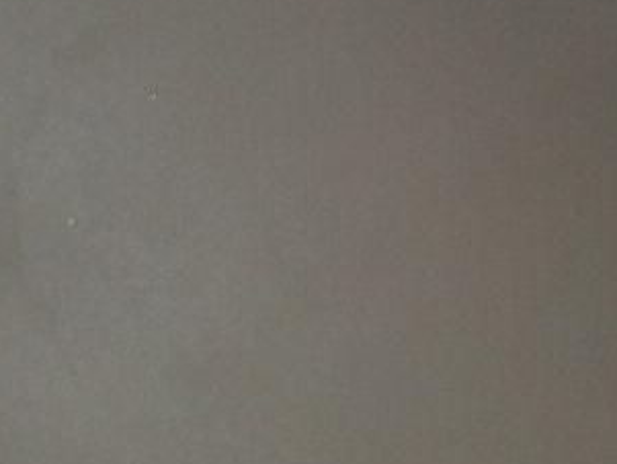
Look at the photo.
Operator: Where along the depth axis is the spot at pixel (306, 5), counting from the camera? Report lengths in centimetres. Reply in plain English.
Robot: In this image, the depth of the spot at pixel (306, 5) is roughly 47.2 cm.
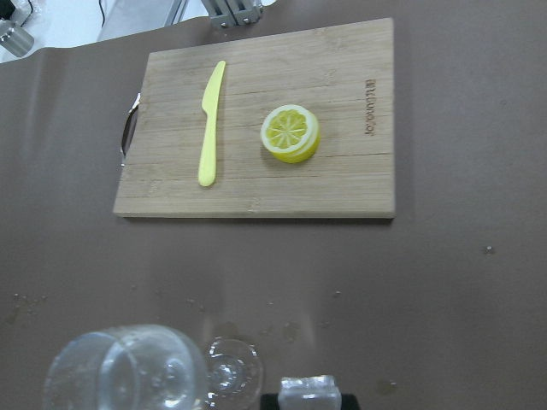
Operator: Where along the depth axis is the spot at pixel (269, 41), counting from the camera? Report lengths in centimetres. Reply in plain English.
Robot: In this image, the depth of the spot at pixel (269, 41) is roughly 49.9 cm.
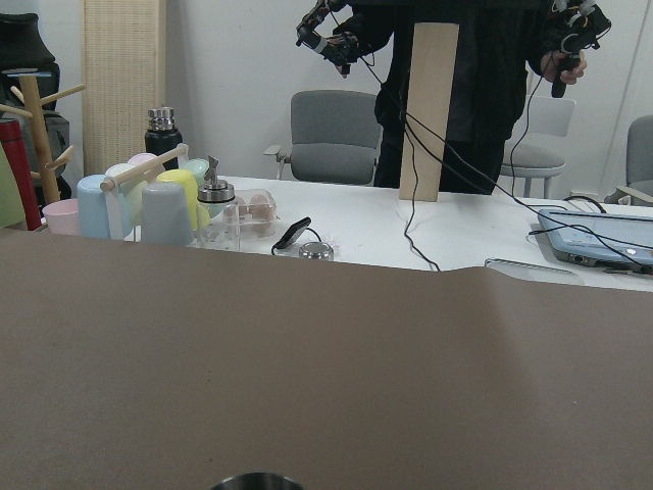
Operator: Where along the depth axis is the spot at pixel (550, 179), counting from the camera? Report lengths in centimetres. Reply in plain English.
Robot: In this image, the depth of the spot at pixel (550, 179) is roughly 175.5 cm.
